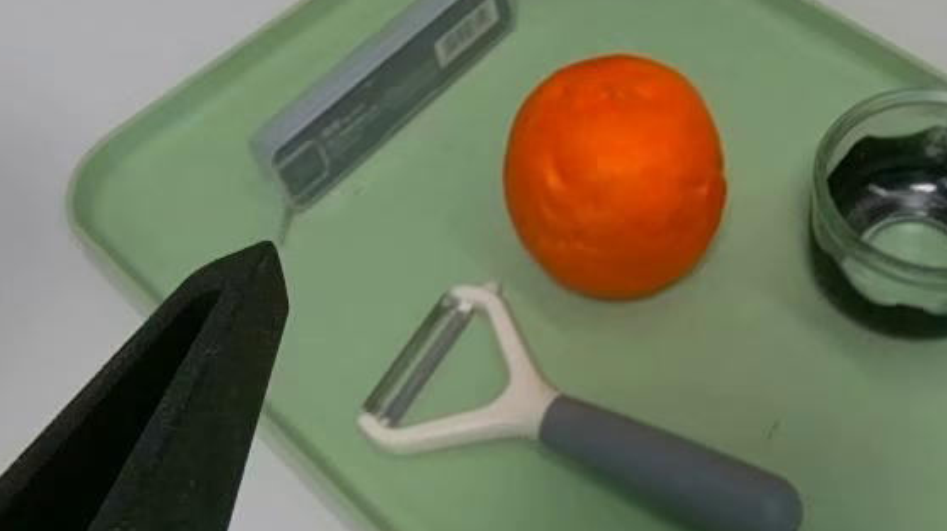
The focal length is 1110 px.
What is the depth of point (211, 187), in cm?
43.2
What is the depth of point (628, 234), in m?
0.340
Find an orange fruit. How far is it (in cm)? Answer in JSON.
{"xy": [616, 162], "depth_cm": 33.3}
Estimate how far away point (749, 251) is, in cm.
39.5
